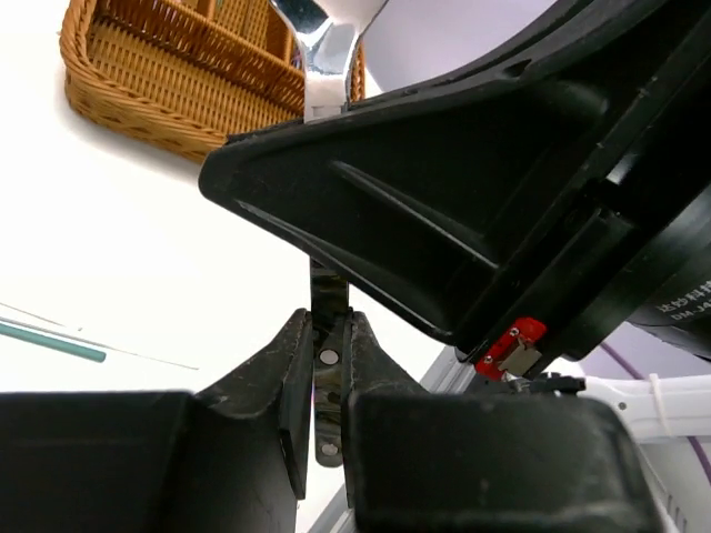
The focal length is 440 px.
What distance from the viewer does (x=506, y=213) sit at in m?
0.108

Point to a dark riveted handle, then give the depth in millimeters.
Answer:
[330,292], 133 millimeters

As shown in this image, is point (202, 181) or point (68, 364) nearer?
point (202, 181)

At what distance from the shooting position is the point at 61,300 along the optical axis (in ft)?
1.040

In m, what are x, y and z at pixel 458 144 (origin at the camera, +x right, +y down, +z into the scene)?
(0.026, -0.030, 0.103)

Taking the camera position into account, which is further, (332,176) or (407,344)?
(407,344)

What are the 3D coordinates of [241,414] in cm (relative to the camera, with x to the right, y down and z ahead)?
(-1.8, 2.4, 7.2)

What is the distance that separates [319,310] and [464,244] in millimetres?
50

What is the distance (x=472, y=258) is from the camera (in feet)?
0.359

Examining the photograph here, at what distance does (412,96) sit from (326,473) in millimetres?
382

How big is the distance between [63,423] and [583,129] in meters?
0.102

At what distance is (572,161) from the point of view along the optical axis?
93 mm

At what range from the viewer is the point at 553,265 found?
9.7 cm

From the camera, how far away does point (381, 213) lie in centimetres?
11.3

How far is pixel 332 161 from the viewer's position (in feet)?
0.357

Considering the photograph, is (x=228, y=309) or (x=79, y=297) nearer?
(x=79, y=297)

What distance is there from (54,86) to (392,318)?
39.9cm

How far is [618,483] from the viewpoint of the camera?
0.098ft
